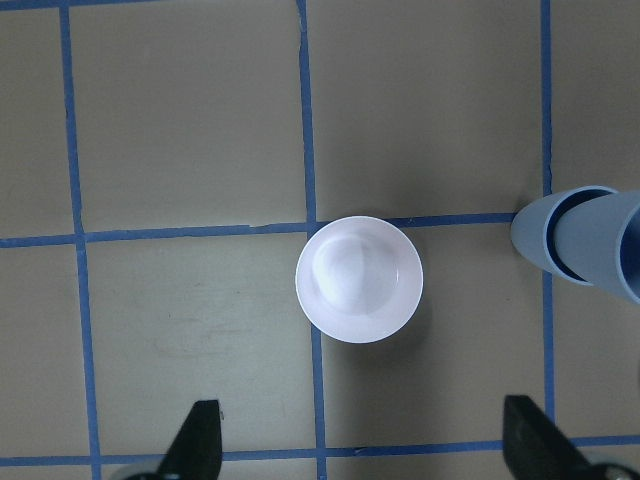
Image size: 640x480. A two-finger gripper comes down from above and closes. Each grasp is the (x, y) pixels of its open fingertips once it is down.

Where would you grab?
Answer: [[383, 290], [414, 321]]

